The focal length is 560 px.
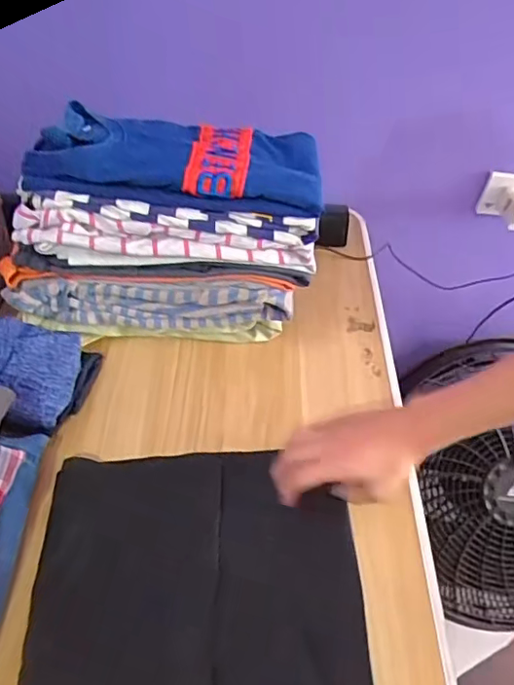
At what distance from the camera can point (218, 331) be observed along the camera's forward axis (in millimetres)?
635

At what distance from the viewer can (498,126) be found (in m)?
0.829

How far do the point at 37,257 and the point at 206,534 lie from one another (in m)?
0.333

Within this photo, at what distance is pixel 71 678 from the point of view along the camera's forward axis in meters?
0.403

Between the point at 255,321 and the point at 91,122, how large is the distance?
0.295 m

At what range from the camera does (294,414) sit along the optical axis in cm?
59.5

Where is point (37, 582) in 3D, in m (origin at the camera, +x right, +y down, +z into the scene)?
(-0.173, 0.189, 0.444)

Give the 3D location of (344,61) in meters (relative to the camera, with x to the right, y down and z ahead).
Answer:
(0.104, -0.336, 0.673)

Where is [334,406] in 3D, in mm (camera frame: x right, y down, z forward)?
(83, 69, 605)

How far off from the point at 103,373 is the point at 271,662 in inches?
13.07

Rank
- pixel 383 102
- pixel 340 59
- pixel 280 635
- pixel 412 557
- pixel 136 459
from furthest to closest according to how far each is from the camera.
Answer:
pixel 383 102, pixel 340 59, pixel 136 459, pixel 412 557, pixel 280 635

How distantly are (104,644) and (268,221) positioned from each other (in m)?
0.398

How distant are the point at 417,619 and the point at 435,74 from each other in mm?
611

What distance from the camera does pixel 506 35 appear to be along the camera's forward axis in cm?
60.0

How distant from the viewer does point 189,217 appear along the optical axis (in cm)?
56.6

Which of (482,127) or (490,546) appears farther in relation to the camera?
(490,546)

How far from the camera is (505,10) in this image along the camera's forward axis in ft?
1.770

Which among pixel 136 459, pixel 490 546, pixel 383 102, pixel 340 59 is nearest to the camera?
pixel 136 459

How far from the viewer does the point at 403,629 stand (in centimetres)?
45.2

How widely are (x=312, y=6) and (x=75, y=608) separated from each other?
22.48 inches

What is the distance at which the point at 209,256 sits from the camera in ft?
1.928

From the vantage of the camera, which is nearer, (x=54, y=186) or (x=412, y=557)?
(x=412, y=557)

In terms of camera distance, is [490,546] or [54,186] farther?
[490,546]
